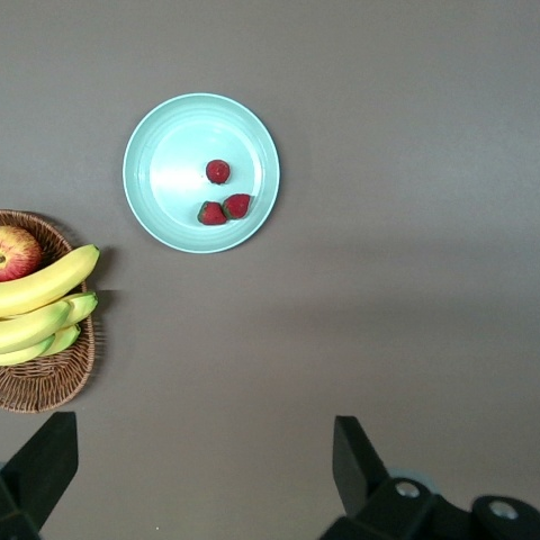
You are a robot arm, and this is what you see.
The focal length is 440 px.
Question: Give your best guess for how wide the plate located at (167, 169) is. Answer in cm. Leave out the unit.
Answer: 19.9

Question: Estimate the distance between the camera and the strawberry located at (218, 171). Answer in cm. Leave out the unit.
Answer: 54.4

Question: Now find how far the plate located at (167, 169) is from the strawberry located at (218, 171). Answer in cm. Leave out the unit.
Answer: 7.2

